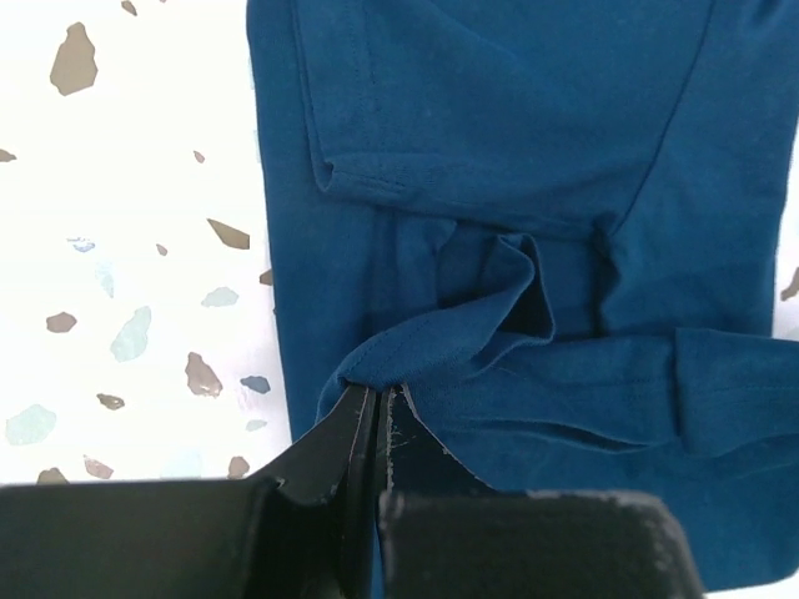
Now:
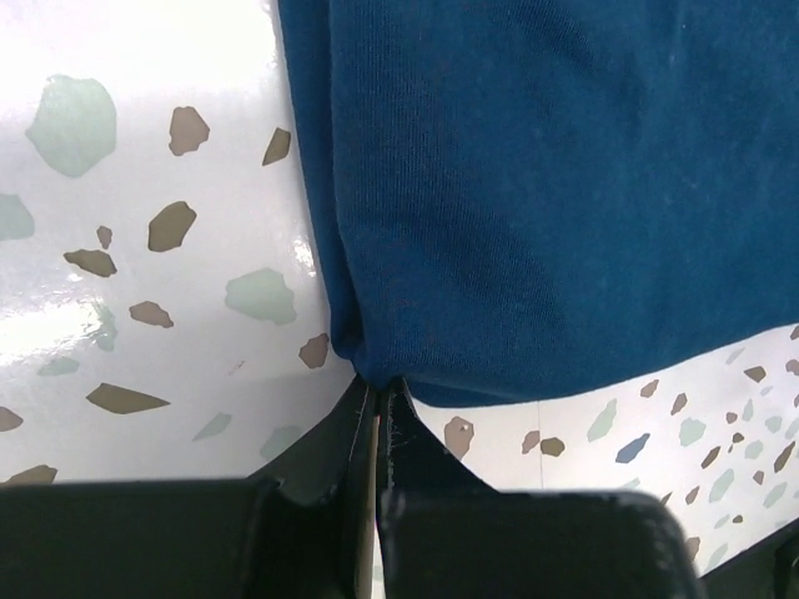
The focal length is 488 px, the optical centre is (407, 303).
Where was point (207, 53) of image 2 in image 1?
[251, 430]
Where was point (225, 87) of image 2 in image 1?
[259, 445]
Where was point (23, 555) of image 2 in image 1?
on the gripper
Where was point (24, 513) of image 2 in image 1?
on the gripper
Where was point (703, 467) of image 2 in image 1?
out of view
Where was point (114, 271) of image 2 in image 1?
hidden
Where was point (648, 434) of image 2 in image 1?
out of view
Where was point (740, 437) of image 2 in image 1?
out of view
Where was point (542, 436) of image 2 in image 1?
out of view
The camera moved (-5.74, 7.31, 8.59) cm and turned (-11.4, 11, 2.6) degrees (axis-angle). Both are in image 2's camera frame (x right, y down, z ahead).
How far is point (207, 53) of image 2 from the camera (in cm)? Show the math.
In image 1: (251, 430)
Lens distortion: small
With the camera's turn undone = (251, 430) rotated by (11.4, -11, -2.6) degrees = (151, 346)
Disparity in y = 346 − 53 = 293 px
Pixels from centre = 346 − 303 = 43 px
Depth = (focal length × move down − pixels from centre × move ahead) ÷ disparity = (488 × 7.31 − 43 × 8.59) ÷ 293 = (3567.28 − 369.37) ÷ 293 = 3197.91 ÷ 293 = 10.9 cm
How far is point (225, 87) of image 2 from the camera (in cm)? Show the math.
In image 1: (259, 445)
Lens distortion: small
With the camera's turn undone = (259, 445) rotated by (11.4, -11, -2.6) degrees = (162, 360)
Disparity in y = 360 − 87 = 273 px
Pixels from centre = 360 − 303 = 57 px
Depth = (focal length × move down − pixels from centre × move ahead) ÷ disparity = (488 × 7.31 − 57 × 8.59) ÷ 273 = (3567.28 − 489.63) ÷ 273 = 3077.65 ÷ 273 = 11.3 cm
